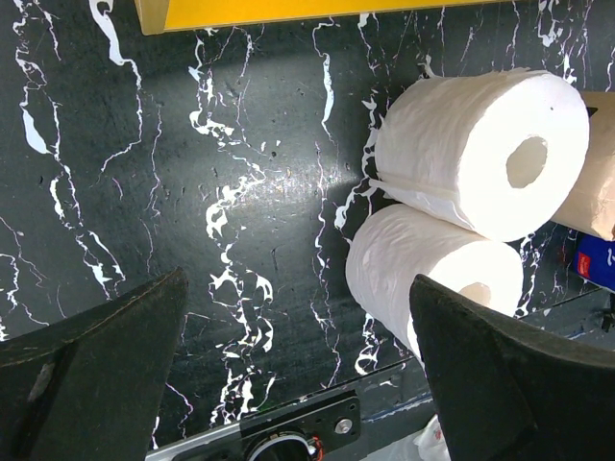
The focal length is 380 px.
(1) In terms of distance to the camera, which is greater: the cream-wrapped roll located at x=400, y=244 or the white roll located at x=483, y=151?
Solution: The cream-wrapped roll
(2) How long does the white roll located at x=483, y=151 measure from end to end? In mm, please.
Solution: Roughly 143 mm
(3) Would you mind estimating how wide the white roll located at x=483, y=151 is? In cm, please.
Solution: Roughly 10.0 cm
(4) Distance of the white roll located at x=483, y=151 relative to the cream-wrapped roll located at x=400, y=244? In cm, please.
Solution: Roughly 9.1 cm
